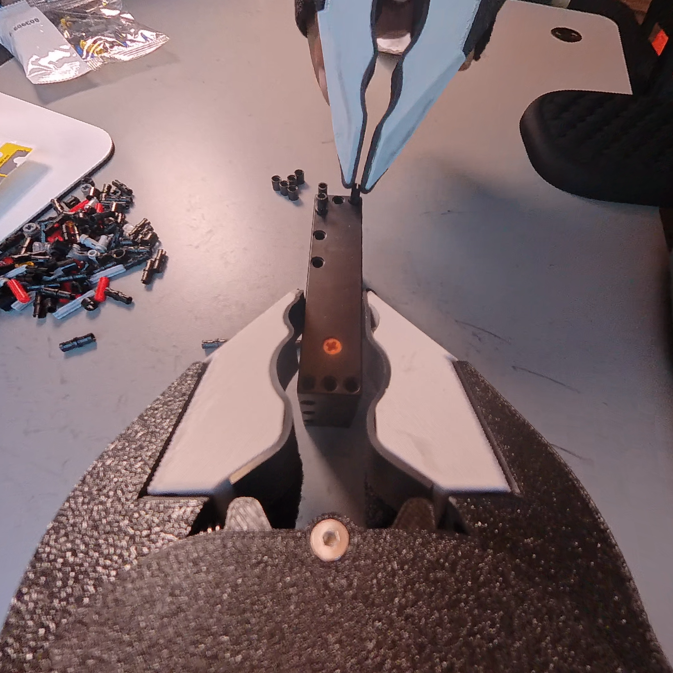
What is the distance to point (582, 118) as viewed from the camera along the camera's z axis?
274 mm

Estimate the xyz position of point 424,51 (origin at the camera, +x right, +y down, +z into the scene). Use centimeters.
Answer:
(3.6, -11.5, 13.2)

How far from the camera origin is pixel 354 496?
15.6 centimetres

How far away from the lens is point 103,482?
65mm

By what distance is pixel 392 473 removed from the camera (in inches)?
2.82

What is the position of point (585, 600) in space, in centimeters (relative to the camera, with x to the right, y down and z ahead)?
(3.7, 3.9, 4.9)

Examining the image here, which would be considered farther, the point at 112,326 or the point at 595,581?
the point at 112,326

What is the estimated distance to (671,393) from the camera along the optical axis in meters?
0.186

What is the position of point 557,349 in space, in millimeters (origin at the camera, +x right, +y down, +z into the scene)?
(132, 8, 196)

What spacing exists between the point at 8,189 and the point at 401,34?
0.907ft

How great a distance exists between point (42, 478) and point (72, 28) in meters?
0.395

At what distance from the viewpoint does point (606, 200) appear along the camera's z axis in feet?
0.843

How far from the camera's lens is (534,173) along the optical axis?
0.268m

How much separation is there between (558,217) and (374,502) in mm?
242

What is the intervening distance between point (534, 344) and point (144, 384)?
222 mm

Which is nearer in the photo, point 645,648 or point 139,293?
point 645,648

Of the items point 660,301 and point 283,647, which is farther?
point 660,301

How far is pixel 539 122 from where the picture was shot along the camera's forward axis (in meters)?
0.275

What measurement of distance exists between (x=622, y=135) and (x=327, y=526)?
37.0cm

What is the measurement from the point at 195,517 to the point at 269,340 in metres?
0.054

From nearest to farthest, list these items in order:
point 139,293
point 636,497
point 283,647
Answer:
point 283,647 < point 636,497 < point 139,293

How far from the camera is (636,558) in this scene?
0.490 ft

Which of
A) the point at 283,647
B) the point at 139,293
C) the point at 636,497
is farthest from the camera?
the point at 139,293
